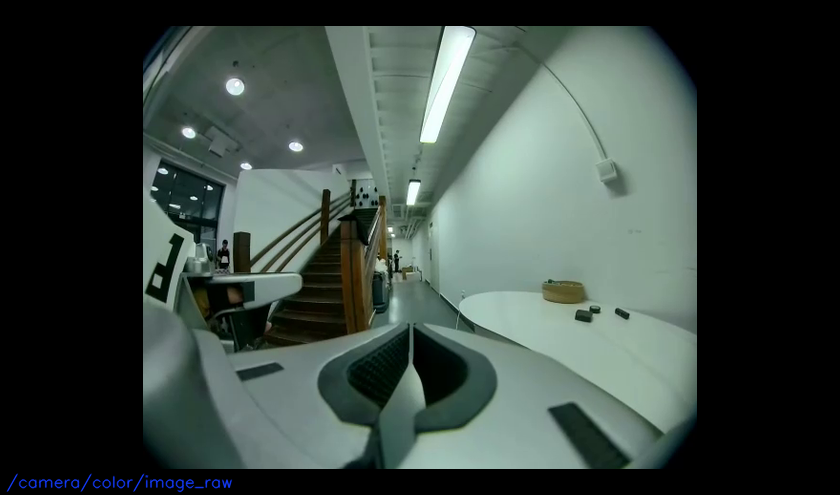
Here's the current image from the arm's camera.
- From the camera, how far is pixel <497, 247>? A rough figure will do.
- It's about 130 cm away.
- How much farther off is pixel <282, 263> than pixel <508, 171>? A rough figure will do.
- 64 cm farther.
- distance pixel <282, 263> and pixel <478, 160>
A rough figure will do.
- Close to 309 cm.
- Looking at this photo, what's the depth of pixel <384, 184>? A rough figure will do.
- The camera is 281 cm from pixel <384, 184>.
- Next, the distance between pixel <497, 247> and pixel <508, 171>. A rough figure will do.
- They're about 68 cm apart.
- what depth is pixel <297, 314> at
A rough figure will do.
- 137 cm.
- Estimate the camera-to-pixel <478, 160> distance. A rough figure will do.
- I'd say 150 cm.
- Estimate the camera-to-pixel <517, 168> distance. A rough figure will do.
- Somewhere near 95 cm.
